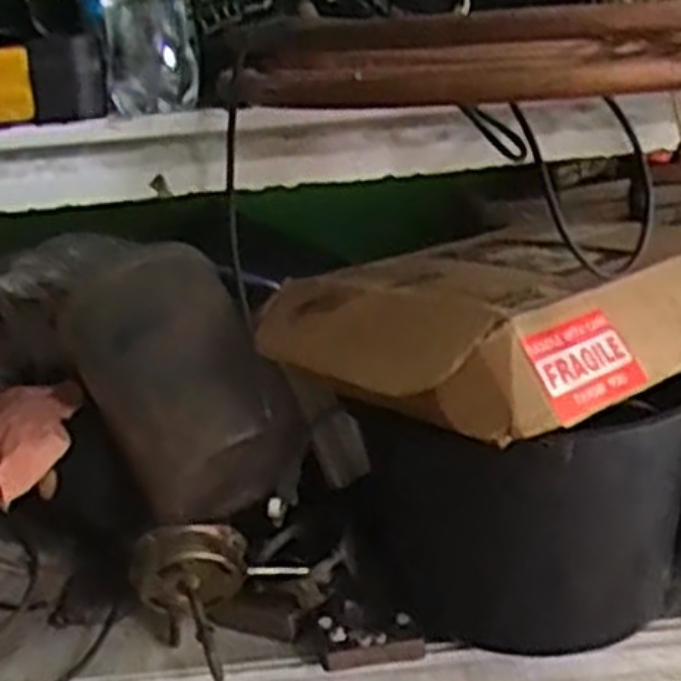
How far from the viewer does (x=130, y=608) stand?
806 millimetres

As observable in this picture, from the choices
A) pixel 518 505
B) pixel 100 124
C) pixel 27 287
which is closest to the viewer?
pixel 100 124

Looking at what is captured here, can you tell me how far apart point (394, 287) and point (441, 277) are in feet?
0.12

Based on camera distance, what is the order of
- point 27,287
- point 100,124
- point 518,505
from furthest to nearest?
point 27,287 → point 518,505 → point 100,124

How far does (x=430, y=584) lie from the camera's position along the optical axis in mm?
817

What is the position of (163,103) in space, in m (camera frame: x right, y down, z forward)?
(-0.107, -0.143, 0.640)

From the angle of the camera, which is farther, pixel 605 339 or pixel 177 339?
pixel 177 339

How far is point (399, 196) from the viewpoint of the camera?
0.89m

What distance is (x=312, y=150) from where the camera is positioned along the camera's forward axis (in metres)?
0.64

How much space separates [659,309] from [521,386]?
0.453ft

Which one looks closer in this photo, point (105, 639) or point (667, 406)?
point (667, 406)

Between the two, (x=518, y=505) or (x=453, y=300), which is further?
(x=518, y=505)

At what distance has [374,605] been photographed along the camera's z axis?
83.8 centimetres

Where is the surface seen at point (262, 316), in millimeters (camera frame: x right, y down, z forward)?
(-54, -17, 745)

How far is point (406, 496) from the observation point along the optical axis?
0.82 metres

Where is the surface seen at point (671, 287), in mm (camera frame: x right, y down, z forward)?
(214, -34, 696)

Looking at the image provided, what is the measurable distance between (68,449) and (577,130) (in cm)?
43.0

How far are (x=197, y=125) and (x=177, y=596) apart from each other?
1.115 ft

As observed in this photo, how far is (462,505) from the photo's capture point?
801mm

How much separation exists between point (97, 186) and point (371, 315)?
0.18 metres

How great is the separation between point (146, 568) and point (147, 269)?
216 mm

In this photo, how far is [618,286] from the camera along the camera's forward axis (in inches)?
26.44

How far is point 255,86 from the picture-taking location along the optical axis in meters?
0.61
